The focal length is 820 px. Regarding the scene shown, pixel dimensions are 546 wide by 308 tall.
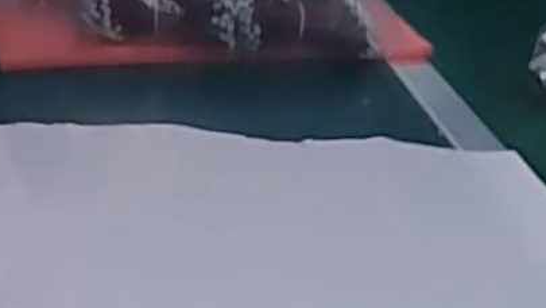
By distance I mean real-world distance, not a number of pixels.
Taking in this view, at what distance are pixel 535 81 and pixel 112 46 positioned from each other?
1.218 ft

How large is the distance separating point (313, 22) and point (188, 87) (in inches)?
4.91

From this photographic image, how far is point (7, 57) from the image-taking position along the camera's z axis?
68.4 centimetres

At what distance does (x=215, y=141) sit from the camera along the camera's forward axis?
549mm

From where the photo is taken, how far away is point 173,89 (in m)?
0.671

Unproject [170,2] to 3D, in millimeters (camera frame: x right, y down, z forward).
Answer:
(-80, -117, 641)

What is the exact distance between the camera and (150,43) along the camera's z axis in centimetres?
64.5

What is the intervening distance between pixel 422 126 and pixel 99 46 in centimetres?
25.7

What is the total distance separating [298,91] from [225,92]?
5.8 cm

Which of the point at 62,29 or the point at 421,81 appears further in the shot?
the point at 421,81

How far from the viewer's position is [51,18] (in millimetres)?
630

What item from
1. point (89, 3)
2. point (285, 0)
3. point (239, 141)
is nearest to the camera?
point (239, 141)

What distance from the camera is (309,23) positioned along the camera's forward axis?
0.719 metres

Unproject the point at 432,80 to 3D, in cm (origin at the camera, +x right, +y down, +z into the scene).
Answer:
(12.9, -6.0, 70.2)

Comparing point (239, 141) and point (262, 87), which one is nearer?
point (239, 141)

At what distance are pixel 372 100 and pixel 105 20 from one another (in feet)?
0.714

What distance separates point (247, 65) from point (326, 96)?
69 mm

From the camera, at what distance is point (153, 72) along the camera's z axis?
26.08 inches

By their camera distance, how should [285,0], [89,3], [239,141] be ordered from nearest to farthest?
[239,141] < [89,3] < [285,0]

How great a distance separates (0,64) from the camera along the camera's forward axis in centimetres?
68.3

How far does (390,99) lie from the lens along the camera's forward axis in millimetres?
664

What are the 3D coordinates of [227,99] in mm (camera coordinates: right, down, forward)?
(-38, -44, 673)
